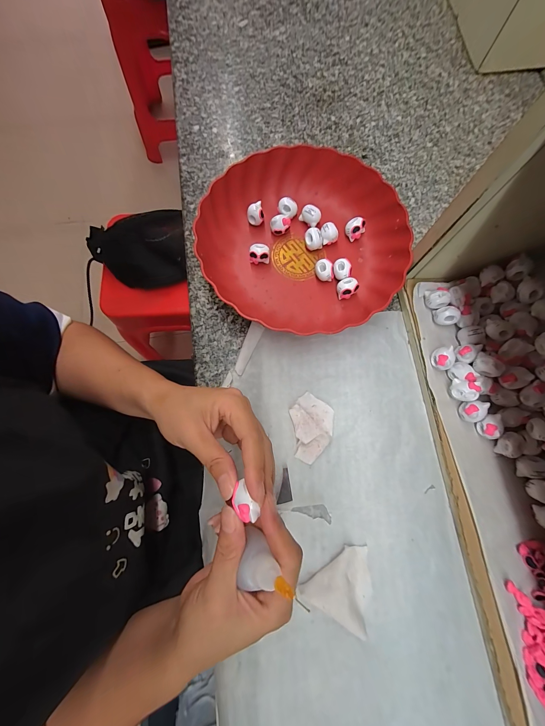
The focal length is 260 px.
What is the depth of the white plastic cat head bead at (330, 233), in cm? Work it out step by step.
Endpoints: (329, 221), (329, 245)
Real size ≈ 3.0 cm
Size in pixels = 245 - 221 = 24 px
Distance = focal length × real size / size in pixels = 260 × 3.0 / 24 = 32.5 cm
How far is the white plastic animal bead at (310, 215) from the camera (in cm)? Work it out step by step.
Endpoints: (302, 209), (319, 221)
Real size ≈ 2.8 cm
Size in pixels = √((319 - 302)² + (221 - 209)²) = 21 px
Distance = focal length × real size / size in pixels = 260 × 2.8 / 21 = 34.7 cm
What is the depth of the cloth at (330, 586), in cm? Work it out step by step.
Endpoints: (361, 545), (361, 639)
Real size ≈ 9.0 cm
Size in pixels = 639 - 545 = 94 px
Distance = focal length × real size / size in pixels = 260 × 9.0 / 94 = 24.9 cm
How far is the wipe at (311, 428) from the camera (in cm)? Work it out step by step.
Endpoints: (305, 393), (314, 462)
Real size ≈ 7.4 cm
Size in pixels = √((314 - 305)² + (462 - 393)²) = 70 px
Distance = focal length × real size / size in pixels = 260 × 7.4 / 70 = 27.5 cm
